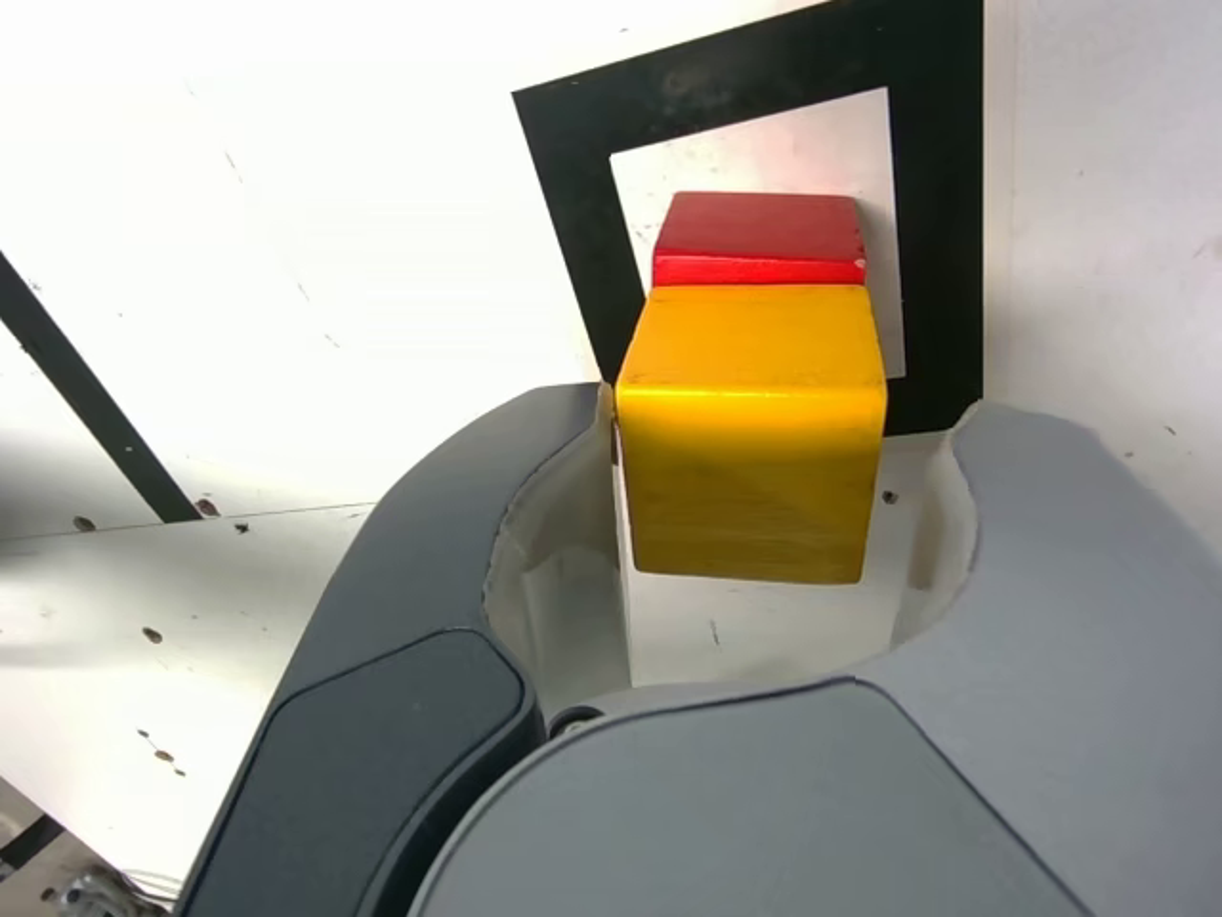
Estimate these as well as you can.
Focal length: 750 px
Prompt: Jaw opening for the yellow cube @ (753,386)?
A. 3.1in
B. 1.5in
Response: B

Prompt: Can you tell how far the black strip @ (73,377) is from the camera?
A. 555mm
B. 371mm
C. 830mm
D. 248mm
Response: D

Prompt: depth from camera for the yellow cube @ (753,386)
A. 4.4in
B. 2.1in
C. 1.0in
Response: A

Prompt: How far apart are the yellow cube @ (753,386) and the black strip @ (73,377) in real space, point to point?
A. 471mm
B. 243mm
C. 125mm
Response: B

